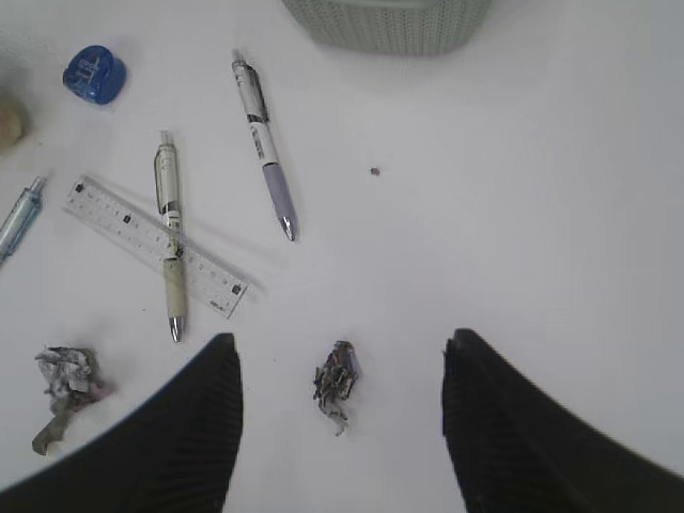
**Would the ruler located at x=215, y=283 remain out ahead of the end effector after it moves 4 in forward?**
Yes

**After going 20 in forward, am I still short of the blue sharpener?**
No

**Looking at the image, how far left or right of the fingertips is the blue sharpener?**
To line the gripper up with the blue sharpener, it needs to move 6.8 in left.

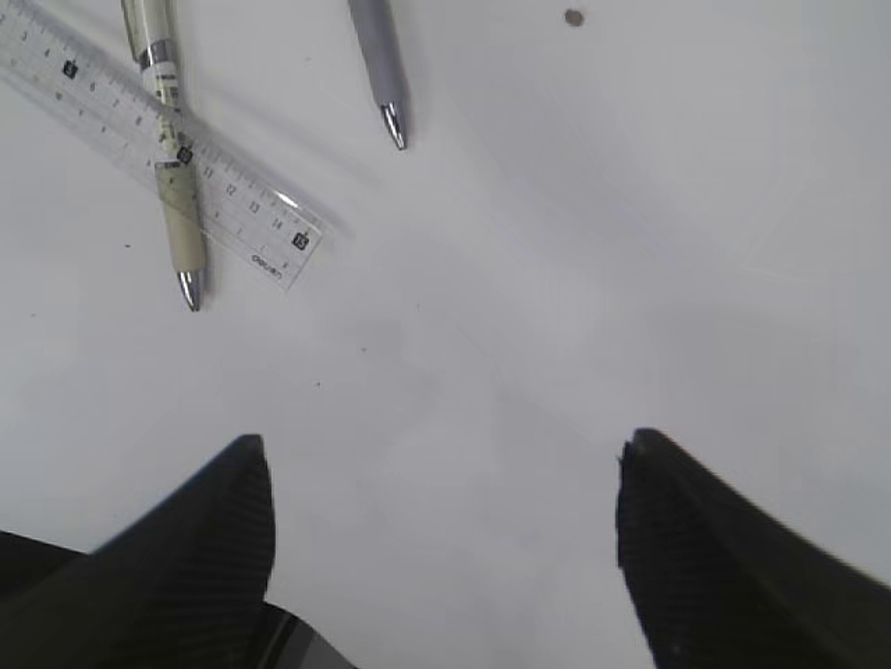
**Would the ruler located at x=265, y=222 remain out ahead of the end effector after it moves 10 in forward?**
No

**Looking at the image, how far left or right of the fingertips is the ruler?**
To line the gripper up with the ruler, it needs to move 2.3 in left.

